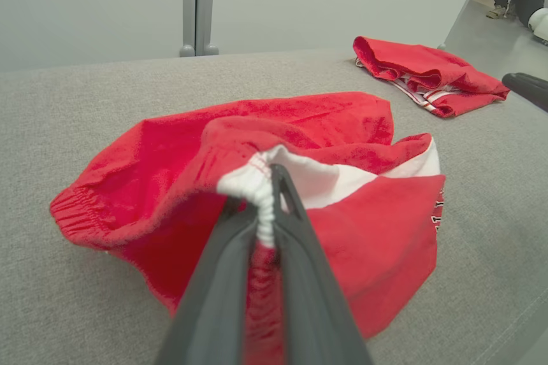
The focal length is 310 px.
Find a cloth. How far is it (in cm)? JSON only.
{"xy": [427, 72], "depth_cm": 43.0}
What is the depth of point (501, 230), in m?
0.298
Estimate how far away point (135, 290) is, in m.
0.194
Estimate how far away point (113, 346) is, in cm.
17.2
